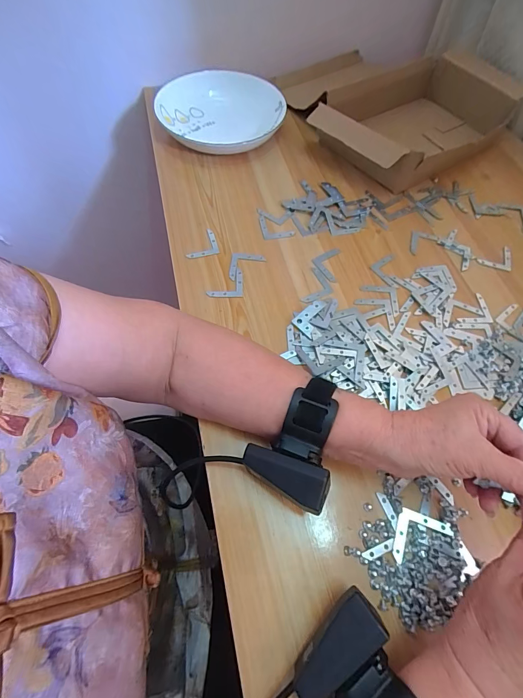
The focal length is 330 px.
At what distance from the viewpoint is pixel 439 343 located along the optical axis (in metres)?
0.371

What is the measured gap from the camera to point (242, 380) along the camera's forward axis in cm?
27.3

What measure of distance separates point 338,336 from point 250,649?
0.924 feet

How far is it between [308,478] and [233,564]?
100 millimetres

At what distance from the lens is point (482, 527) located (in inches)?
11.32

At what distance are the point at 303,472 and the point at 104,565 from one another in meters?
0.140

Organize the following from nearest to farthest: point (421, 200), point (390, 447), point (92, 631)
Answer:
point (92, 631)
point (390, 447)
point (421, 200)

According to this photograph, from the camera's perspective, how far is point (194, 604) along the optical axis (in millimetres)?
420

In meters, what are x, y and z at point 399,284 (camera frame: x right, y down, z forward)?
(0.171, -0.080, 0.413)

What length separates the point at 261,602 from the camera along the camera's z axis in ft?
0.849

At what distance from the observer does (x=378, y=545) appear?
0.277 meters

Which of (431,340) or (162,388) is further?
(431,340)

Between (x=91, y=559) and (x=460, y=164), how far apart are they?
0.701 metres

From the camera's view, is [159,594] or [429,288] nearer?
[159,594]

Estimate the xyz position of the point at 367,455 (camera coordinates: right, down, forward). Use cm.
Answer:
(8.1, 8.1, 25.4)

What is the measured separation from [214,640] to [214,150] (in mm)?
657

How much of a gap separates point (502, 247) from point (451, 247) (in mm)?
72

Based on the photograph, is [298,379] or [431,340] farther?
[431,340]

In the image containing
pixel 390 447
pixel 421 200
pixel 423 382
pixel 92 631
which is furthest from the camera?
pixel 421 200

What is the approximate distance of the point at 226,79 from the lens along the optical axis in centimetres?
60.0

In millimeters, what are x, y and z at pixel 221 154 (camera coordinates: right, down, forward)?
(-62, -299, 512)

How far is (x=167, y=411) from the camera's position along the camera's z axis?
1.764ft

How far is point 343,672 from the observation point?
21.3cm
